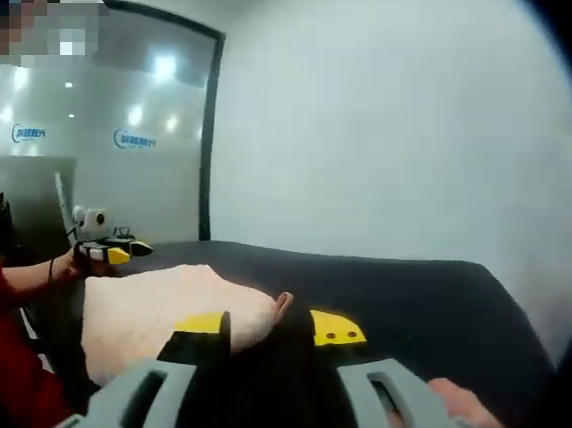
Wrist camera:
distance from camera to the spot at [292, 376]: 120 mm
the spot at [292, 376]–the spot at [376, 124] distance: 672 mm
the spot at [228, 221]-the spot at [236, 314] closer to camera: The spot at [236, 314]
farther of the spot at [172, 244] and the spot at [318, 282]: The spot at [172, 244]
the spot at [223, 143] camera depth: 1090 mm
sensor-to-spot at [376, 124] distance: 583 mm
